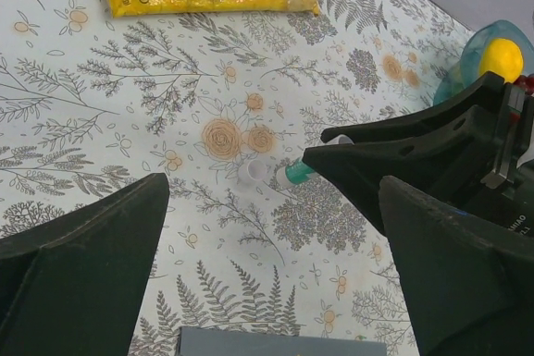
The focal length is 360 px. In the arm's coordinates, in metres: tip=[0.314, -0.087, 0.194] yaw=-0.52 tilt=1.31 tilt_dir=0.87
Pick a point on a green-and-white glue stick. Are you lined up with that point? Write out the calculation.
Green-and-white glue stick: at (298, 173)
Spot straight below the gripper: (152, 230)
Gap right in the picture ≈ 0.088 m
Gap up in the picture ≈ 0.042 m
Picture right, in the arm's axes = (cos(yaw), sin(yaw)) = (cos(-0.52), sin(-0.52)) = (0.868, -0.497)
Picture up, in the arm's axes = (-sin(yaw), cos(yaw)) = (0.497, 0.868)
Move = gap right × picture right + gap up × picture up = 0.088 × (0.868, -0.497) + 0.042 × (0.497, 0.868) = (0.097, -0.007) m
Target = tip + move = (0.314, -0.087) + (0.097, -0.007) = (0.411, -0.094) m
Length of the move = √(0.097² + (-0.007)²) = 0.097 m
Lined up (within 0.02 m)? 0.097 ≥ 0.02, so no
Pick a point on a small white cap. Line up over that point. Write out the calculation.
Small white cap: at (253, 171)
Spot straight below the gripper: (152, 230)
Gap right in the picture ≈ 0.082 m
Gap up in the picture ≈ 0.058 m
Picture right, in the arm's axes = (cos(yaw), sin(yaw)) = (cos(-0.52), sin(-0.52)) = (0.868, -0.497)
Picture up, in the arm's axes = (-sin(yaw), cos(yaw)) = (0.497, 0.868)
Move = gap right × picture right + gap up × picture up = 0.082 × (0.868, -0.497) + 0.058 × (0.497, 0.868) = (0.100, 0.010) m
Target = tip + move = (0.314, -0.087) + (0.100, 0.010) = (0.414, -0.077) m
Length of the move = √(0.100² + 0.010²) = 0.100 m
Already lined up (within 0.02 m)? 0.100 ≥ 0.02, so no
